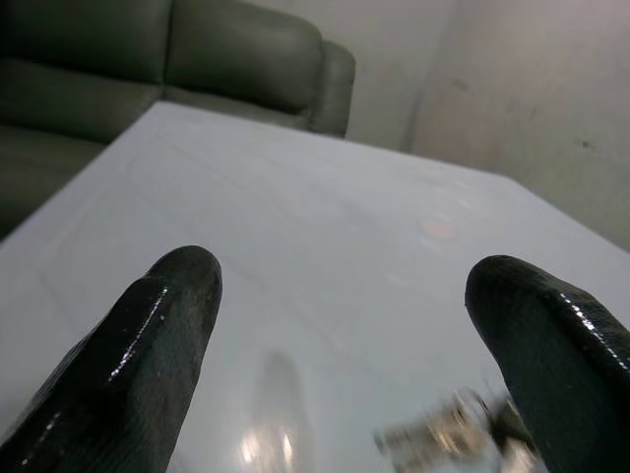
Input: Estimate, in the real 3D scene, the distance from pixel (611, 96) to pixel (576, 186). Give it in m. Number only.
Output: 0.218
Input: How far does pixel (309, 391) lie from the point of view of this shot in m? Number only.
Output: 0.205
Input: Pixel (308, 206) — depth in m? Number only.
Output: 0.439
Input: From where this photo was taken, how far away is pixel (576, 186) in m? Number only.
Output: 0.979
